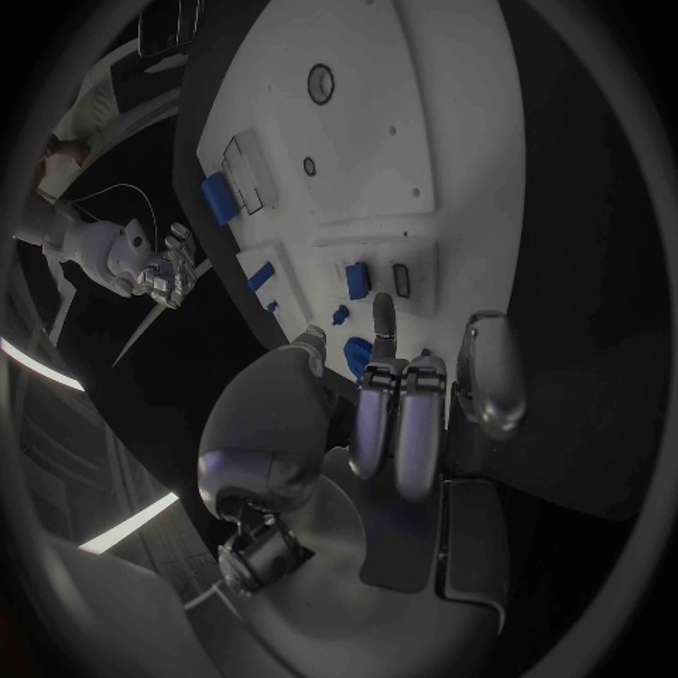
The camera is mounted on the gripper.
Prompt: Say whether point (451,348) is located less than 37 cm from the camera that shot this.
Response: Yep.

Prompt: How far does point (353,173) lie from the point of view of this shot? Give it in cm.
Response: Roughly 10.6 cm from the viewpoint.

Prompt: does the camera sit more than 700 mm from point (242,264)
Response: Nope.

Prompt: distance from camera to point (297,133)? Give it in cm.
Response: 10.8 cm or so.

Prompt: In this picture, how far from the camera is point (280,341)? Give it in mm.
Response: Depth: 519 mm.

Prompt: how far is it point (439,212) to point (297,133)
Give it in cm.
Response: I get 10.9 cm.

